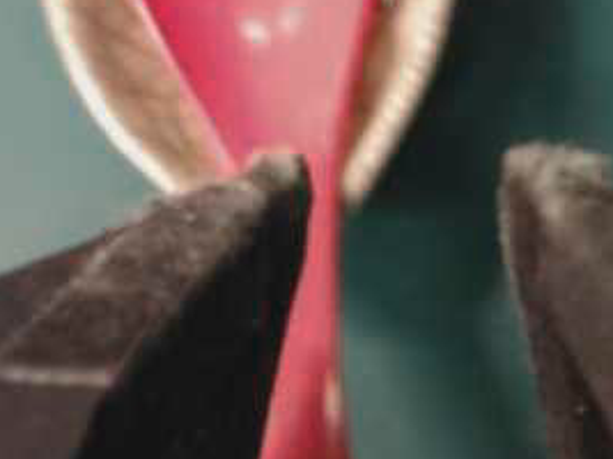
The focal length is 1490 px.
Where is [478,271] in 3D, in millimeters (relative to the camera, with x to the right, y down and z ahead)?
(25, 6, 215)

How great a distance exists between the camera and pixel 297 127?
0.674ft

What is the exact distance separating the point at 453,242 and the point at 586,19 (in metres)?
0.042

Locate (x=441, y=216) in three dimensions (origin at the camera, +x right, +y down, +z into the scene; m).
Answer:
(0.020, -0.002, 0.220)

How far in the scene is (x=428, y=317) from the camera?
0.214 m

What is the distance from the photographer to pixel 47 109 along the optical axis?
0.243 m

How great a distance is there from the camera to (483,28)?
23.2 cm

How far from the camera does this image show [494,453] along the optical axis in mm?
203

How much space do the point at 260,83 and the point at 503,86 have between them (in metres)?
0.040

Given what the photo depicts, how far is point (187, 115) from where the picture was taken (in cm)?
22.1

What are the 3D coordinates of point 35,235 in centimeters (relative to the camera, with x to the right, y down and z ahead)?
(-4.1, 0.1, 23.4)

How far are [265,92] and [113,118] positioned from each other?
0.070 feet

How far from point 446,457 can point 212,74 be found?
0.063 m

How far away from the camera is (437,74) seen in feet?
0.755

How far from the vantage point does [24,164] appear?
24.0 centimetres

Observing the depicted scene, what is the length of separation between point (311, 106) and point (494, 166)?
0.032 metres

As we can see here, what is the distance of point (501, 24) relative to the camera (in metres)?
0.232
